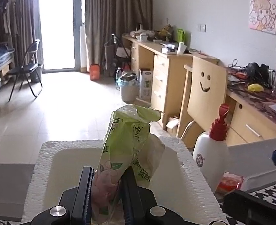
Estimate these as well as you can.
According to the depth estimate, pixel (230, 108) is 1.07 meters from the camera.
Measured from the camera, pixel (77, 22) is 3.33 meters away.
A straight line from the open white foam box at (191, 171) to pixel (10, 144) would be 1.85 meters long.
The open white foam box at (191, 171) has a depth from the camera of 0.21 meters.
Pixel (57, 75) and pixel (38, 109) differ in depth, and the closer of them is pixel (38, 109).
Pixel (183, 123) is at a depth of 1.60 meters.
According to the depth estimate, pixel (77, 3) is 3.18 meters from the camera.
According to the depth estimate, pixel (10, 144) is 1.58 meters from the camera.
